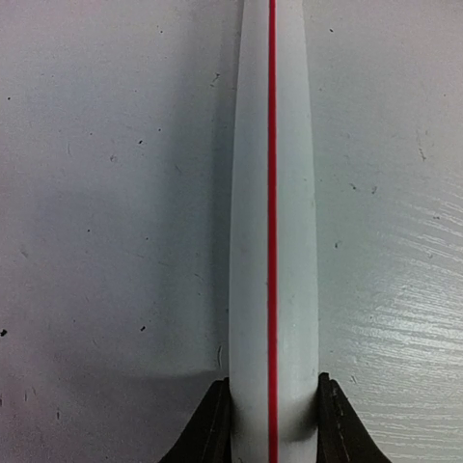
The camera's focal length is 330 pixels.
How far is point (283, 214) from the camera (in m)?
0.105
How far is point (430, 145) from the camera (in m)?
0.115
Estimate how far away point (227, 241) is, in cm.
10.7
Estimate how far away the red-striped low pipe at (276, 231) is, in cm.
10.7
